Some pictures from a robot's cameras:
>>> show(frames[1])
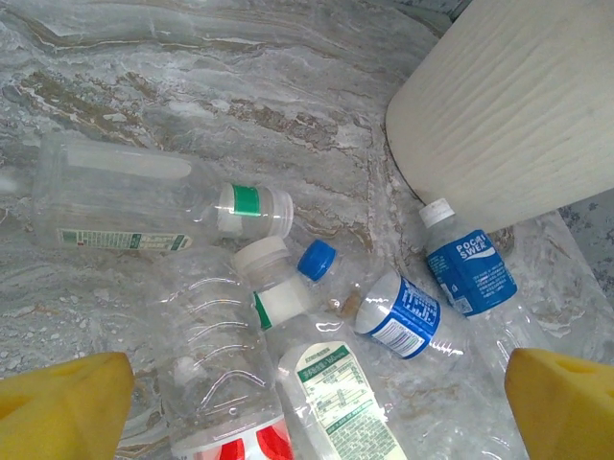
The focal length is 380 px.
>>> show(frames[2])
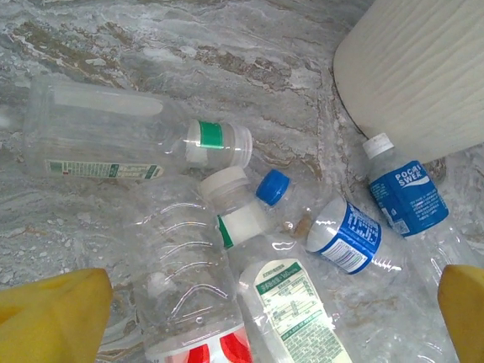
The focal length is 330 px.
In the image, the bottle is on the left.
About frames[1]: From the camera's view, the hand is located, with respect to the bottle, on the right.
